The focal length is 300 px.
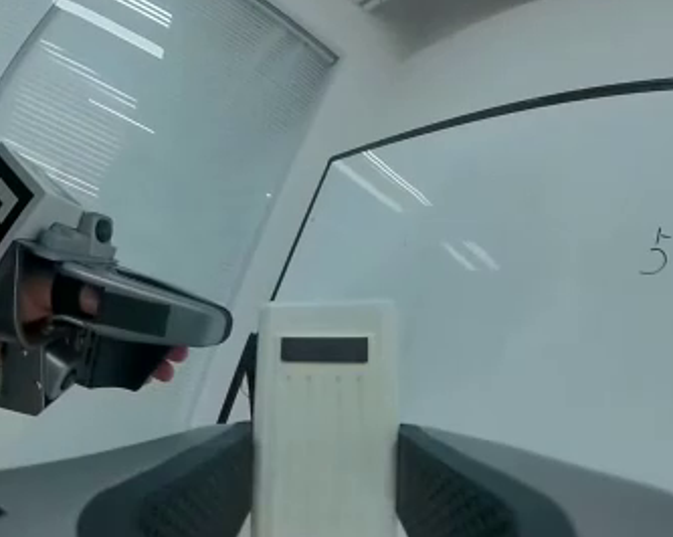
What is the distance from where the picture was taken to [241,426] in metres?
0.103

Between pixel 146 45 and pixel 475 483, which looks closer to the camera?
pixel 475 483

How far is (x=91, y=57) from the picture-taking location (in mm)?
785

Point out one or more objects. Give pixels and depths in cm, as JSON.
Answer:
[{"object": "white eraser", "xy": [326, 441], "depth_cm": 10.3}]

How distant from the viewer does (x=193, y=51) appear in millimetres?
973

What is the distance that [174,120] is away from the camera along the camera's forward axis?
3.259ft

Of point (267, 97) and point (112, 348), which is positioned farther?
point (267, 97)

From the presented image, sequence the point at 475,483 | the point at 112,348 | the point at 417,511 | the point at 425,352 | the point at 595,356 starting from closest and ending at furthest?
the point at 475,483
the point at 417,511
the point at 112,348
the point at 595,356
the point at 425,352

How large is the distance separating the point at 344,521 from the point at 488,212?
44.8 centimetres

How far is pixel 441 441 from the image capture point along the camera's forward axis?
9.1 cm

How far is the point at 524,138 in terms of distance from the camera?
0.427m

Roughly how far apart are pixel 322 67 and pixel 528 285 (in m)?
1.349

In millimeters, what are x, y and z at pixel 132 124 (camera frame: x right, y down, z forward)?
(-730, -530, 916)

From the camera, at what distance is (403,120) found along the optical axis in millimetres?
1275

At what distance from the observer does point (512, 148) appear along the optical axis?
0.439m

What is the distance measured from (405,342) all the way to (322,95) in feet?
4.043

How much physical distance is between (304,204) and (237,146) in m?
0.372

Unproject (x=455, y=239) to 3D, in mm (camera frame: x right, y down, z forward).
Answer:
(189, -47, 467)
